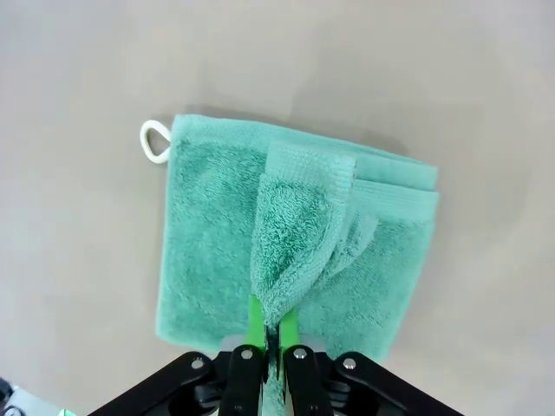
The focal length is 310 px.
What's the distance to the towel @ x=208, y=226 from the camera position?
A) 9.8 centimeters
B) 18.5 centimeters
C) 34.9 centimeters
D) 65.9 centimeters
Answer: B)
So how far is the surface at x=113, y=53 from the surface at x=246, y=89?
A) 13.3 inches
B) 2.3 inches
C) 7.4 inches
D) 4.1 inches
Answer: D)
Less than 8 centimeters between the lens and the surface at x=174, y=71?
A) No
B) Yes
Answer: A)
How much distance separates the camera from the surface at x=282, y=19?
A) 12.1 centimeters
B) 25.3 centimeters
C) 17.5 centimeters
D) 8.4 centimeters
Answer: C)
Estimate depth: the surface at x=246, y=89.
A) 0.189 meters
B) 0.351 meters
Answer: A)
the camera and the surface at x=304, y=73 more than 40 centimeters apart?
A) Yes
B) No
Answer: B)
